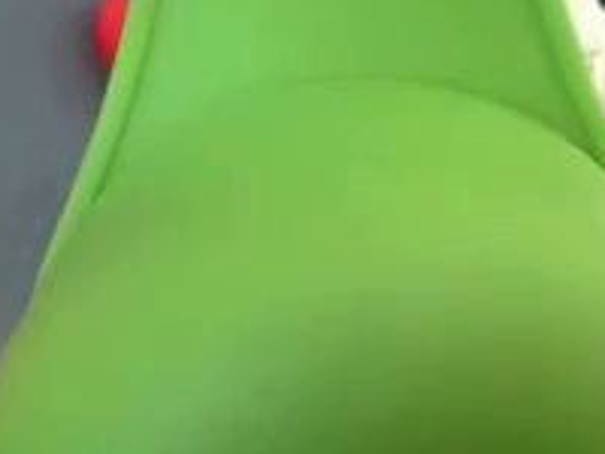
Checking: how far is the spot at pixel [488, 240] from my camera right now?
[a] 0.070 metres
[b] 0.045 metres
[a]
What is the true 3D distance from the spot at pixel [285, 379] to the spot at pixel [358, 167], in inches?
0.7 inches
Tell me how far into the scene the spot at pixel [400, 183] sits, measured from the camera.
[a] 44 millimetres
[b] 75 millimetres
[b]
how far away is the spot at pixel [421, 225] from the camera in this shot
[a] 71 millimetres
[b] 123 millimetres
[a]
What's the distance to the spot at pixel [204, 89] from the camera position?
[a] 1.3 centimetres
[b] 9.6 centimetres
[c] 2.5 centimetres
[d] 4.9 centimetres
[b]
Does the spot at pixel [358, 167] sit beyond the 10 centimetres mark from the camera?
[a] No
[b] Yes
[a]
